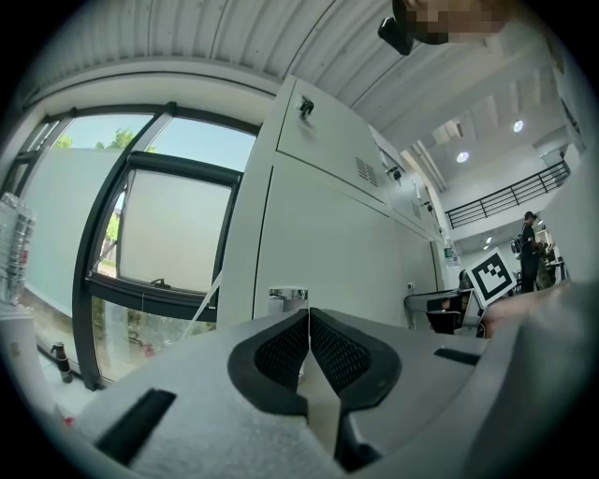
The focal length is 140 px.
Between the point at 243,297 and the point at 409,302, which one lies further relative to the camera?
the point at 409,302

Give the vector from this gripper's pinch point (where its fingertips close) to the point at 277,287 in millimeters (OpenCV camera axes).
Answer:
(-33, -7, 22)

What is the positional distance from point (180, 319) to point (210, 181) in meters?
0.86

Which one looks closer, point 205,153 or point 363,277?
point 363,277

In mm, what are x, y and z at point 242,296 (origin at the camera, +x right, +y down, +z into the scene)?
(-53, 50, 115)

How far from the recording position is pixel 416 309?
211mm

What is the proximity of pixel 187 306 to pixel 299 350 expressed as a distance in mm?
799

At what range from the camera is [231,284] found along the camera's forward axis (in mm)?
113

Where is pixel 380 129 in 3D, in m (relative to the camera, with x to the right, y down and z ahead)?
(0.934, -1.331, 1.323)

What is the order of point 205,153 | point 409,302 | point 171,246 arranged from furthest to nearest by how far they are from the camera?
1. point 205,153
2. point 171,246
3. point 409,302

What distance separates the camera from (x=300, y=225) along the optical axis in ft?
0.54

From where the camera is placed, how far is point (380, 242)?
0.24 meters

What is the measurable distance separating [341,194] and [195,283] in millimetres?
868

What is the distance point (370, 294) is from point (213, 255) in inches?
32.65

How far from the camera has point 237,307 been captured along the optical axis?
0.360 ft

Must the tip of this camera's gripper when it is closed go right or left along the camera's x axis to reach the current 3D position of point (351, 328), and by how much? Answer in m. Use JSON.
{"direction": "right", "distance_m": 0.021}

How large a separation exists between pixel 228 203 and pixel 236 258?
0.90m

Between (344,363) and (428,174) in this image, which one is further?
(428,174)

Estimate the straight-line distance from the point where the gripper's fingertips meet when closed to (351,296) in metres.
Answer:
0.09

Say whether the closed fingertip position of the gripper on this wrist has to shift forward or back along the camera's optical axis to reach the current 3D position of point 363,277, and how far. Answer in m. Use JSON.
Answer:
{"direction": "forward", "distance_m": 0.083}

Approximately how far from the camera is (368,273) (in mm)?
201

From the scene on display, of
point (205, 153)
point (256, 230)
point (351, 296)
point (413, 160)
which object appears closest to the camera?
point (256, 230)

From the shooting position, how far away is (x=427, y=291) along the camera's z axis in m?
0.32

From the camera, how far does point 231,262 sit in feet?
0.39

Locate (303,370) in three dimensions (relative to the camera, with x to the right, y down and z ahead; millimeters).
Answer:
(1, 138, 118)

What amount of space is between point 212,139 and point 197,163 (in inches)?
13.19

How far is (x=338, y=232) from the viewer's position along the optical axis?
0.624ft
